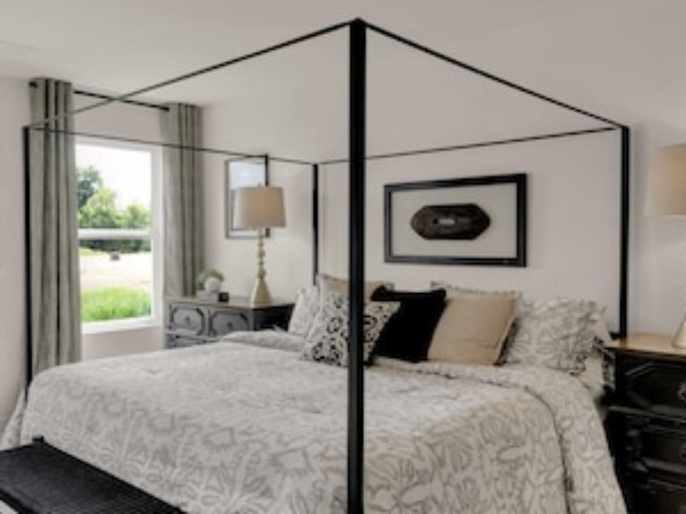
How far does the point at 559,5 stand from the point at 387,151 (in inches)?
51.9

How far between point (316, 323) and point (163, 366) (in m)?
0.78

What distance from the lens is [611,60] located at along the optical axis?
3509 millimetres

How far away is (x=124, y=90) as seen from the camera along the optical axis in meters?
4.87

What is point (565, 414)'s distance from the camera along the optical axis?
2.71m

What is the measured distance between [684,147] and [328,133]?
2.35m

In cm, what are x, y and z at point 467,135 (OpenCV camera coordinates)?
(70, -70, 402)

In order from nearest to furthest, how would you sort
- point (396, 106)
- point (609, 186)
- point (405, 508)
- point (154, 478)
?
point (405, 508) → point (154, 478) → point (609, 186) → point (396, 106)

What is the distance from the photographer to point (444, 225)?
407 cm

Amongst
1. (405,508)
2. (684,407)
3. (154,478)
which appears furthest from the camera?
(684,407)

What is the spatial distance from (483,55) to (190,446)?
277 centimetres

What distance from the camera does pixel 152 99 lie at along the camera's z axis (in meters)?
5.19

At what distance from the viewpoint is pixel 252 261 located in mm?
5181

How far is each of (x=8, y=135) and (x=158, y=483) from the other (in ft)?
10.4

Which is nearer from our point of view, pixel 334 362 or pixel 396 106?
pixel 334 362

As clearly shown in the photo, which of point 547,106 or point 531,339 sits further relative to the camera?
point 547,106

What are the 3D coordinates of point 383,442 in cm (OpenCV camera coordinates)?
(11, 56, 205)

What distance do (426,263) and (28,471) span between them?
8.35 feet

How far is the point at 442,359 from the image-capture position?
317cm

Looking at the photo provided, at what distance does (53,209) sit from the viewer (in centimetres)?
449

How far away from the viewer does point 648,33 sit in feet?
11.1

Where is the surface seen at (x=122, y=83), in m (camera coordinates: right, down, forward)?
(-1.60, -1.25, 4.70)

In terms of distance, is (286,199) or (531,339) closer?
(531,339)
